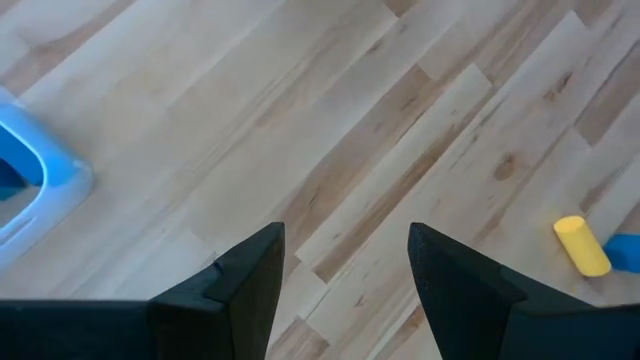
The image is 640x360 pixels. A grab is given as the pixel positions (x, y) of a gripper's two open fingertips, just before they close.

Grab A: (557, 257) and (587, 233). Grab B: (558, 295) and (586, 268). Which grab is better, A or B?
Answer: A

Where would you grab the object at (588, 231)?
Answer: [[553, 270], [593, 225]]

